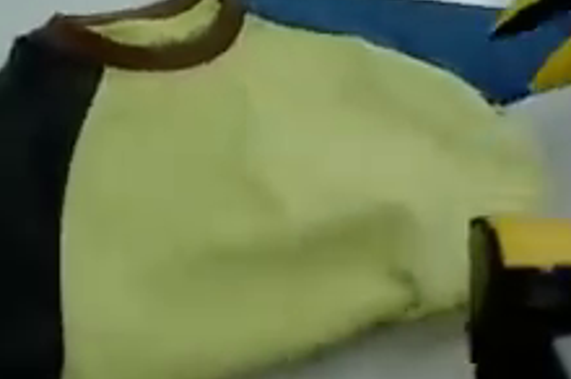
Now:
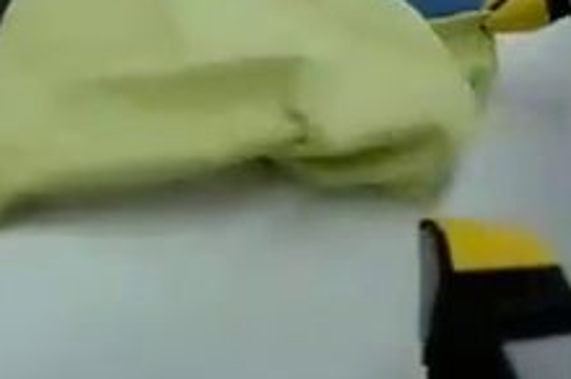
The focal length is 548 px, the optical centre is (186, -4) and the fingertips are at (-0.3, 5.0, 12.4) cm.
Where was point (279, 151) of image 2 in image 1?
[389, 317]
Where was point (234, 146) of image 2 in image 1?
[342, 320]
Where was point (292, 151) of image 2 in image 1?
[404, 316]
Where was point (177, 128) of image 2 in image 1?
[276, 301]
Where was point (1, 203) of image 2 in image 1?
out of view
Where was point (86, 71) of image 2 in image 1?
[170, 238]
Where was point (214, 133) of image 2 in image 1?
[317, 305]
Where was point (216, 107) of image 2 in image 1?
[314, 268]
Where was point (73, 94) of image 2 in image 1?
[160, 270]
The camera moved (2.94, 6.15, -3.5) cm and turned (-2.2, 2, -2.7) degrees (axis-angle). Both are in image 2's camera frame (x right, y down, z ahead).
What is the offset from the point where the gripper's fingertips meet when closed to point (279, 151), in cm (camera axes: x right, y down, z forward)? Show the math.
Match in image 1: (389, 317)
Lens distortion: too large to triangulate
Depth ≈ 23.2 cm
Right of the camera ≈ 4.1 cm
Down from the camera ≈ 6.8 cm
From the fingertips = (right, down, depth) - fingertips = (4.1, 6.8, 23.2) - (-0.3, 5.0, 12.4) = (4.4, 1.8, 10.8) cm
Between the fingers? no
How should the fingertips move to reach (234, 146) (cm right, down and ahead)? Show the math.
Match in image 1: (342, 320)
Lens distortion: too large to triangulate
Depth ≈ 22.8 cm
Right of the camera ≈ 2.1 cm
Down from the camera ≈ 6.4 cm
From the fingertips = (right, down, depth) - fingertips = (2.1, 6.4, 22.8) - (-0.3, 5.0, 12.4) = (2.4, 1.4, 10.4) cm
Between the fingers? no
